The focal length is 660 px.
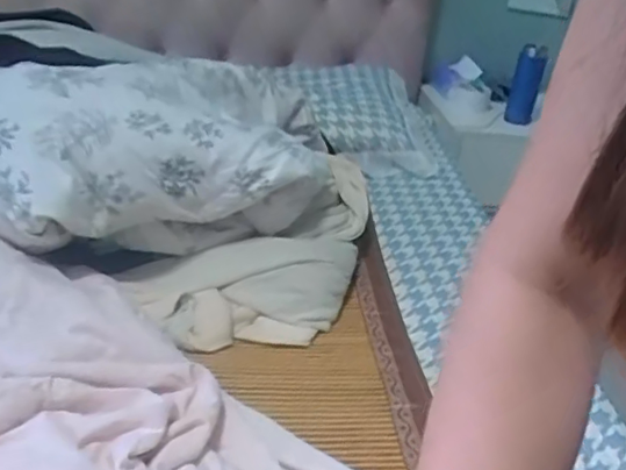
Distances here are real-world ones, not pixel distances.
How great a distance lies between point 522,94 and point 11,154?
1177 mm

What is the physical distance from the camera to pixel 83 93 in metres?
0.827

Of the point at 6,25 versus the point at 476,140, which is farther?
the point at 476,140

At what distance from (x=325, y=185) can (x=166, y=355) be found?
387 mm

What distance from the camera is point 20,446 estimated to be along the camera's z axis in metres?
0.594

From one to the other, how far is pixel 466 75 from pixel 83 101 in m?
1.139

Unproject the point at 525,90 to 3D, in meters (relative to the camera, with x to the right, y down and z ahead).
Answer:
(0.498, -0.339, 1.553)

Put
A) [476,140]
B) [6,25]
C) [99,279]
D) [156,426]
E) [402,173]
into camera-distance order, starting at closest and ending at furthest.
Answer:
[156,426] < [99,279] < [6,25] < [402,173] < [476,140]

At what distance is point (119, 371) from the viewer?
662 millimetres

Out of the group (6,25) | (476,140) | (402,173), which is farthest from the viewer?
(476,140)

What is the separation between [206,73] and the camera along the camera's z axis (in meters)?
1.020

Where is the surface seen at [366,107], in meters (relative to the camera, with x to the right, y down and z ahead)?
(0.110, -0.263, 1.366)

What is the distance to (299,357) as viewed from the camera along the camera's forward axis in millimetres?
821

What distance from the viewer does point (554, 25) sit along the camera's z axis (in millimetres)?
1689

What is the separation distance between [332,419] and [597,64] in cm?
52.3

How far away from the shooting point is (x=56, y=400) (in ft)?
2.056

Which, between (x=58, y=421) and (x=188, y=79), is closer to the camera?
(x=58, y=421)

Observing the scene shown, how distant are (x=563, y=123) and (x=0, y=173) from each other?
0.692 m

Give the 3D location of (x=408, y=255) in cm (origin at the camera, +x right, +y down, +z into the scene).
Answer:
(15.0, 3.2, 104.4)

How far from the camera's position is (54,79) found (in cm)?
84.3

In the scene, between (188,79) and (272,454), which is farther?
(188,79)

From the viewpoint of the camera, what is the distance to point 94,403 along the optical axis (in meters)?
0.637

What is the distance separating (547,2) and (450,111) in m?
0.442
